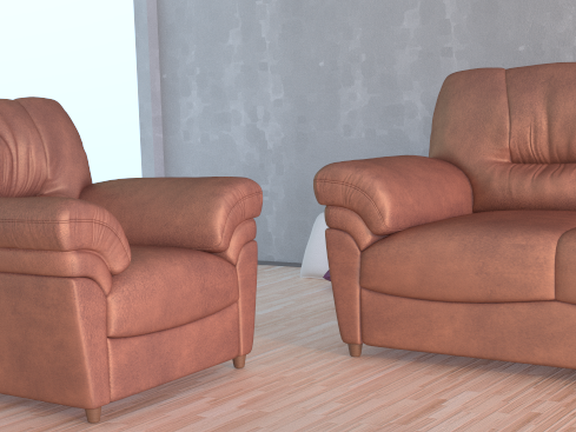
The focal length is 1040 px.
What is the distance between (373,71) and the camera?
532cm

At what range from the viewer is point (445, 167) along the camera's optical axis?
3.91 meters

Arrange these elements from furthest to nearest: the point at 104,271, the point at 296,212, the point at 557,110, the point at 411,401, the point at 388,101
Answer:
the point at 296,212 > the point at 388,101 > the point at 557,110 > the point at 411,401 > the point at 104,271

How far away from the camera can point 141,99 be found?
6044 millimetres

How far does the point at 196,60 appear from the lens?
5.92 m

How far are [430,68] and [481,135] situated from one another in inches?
50.7

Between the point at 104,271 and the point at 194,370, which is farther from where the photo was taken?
the point at 194,370

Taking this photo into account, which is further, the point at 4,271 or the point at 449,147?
the point at 449,147

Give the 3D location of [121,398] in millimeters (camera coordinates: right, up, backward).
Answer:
(-462, -510, -2870)

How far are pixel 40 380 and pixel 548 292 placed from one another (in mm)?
1487

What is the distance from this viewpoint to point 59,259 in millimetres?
2692

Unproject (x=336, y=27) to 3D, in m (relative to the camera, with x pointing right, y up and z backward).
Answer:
(0.24, 0.96, -5.41)

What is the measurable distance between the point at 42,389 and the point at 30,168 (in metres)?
0.88

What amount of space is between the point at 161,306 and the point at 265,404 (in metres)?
0.41

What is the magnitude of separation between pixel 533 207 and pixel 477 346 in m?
0.70

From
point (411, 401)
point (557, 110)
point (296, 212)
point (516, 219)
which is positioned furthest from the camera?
point (296, 212)

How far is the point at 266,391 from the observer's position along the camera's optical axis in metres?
3.12

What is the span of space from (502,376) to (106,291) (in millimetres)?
1259

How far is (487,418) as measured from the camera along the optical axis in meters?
2.81

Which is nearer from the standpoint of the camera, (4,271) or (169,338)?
(4,271)

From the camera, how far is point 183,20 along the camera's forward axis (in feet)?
19.5

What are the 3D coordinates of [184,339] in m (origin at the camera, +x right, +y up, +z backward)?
(-0.31, -0.37, -3.10)

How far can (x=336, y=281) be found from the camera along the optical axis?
3510mm
